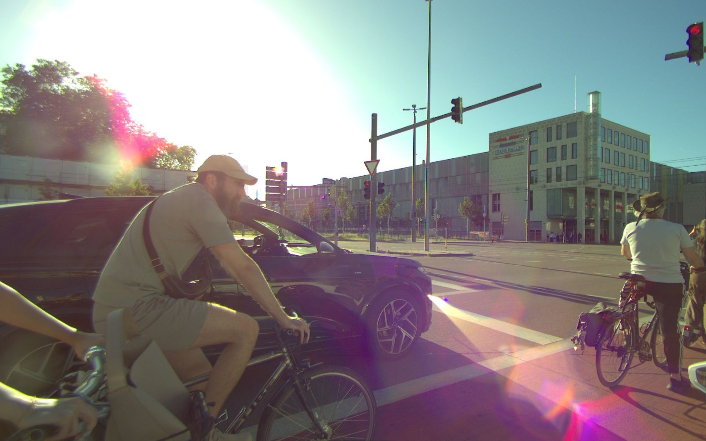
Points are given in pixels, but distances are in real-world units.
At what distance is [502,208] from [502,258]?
197 ft

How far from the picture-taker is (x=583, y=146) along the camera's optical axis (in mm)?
60747

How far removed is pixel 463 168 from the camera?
79.0 metres

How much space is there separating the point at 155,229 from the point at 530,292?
26.3 feet

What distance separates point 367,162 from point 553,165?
2309 inches

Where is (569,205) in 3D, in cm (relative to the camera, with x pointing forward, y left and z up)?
(6434, -3793, 295)

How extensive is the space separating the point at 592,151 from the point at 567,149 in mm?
3607

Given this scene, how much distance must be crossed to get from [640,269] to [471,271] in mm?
7584

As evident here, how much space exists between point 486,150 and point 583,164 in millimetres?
18419

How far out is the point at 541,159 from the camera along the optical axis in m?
65.2

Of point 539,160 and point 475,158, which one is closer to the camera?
point 539,160

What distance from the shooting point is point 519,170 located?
68.4 metres

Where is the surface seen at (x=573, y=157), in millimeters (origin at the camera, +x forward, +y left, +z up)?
(60765, -36606, 10545)

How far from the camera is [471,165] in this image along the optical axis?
77.5m

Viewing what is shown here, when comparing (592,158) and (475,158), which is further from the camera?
(475,158)

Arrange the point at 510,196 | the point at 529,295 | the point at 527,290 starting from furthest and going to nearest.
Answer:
the point at 510,196 > the point at 527,290 > the point at 529,295

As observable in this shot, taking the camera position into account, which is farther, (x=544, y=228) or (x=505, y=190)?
(x=505, y=190)

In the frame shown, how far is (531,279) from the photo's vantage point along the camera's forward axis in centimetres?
973

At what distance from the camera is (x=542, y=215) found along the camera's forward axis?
64768mm

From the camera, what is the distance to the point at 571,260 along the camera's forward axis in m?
15.3

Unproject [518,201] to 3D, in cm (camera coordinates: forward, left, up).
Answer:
(6853, -3087, 391)

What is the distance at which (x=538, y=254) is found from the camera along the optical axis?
1867 centimetres

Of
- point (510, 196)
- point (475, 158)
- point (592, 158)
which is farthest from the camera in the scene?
point (475, 158)
